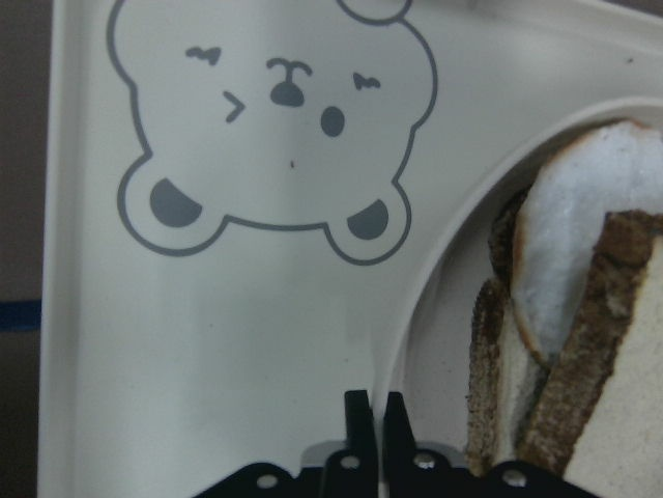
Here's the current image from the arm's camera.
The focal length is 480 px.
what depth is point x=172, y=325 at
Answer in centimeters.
17 cm.
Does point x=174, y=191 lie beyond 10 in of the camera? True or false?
False.
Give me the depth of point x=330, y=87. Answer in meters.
0.18 m.
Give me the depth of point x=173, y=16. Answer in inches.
6 in.
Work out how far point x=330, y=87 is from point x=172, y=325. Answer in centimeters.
10 cm.
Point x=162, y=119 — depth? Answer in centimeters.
16 cm.
